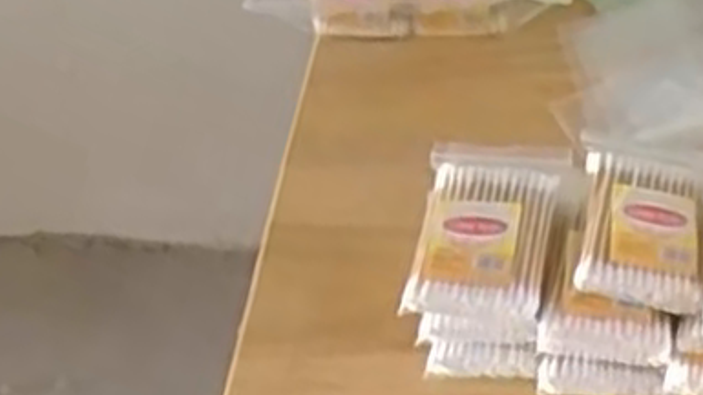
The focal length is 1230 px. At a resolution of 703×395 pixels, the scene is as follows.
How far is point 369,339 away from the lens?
60.4cm

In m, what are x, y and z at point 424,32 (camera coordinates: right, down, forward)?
(0.044, -0.099, 0.734)

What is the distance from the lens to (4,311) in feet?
4.223

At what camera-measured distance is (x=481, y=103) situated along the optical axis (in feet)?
2.234

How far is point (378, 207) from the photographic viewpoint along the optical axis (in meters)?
0.639

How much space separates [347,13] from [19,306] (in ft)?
2.261

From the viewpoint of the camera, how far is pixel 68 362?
1220mm

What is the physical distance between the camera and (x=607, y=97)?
2.178ft

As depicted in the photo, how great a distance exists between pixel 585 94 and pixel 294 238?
0.585 feet

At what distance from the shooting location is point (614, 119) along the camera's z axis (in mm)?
652

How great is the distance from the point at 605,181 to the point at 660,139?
0.094 m

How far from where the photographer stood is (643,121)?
25.40 inches

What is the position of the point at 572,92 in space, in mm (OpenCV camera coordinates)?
(123, -58, 674)

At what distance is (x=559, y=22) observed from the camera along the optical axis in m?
0.710

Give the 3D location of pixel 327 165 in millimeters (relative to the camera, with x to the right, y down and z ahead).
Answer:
(-12, -17, 661)
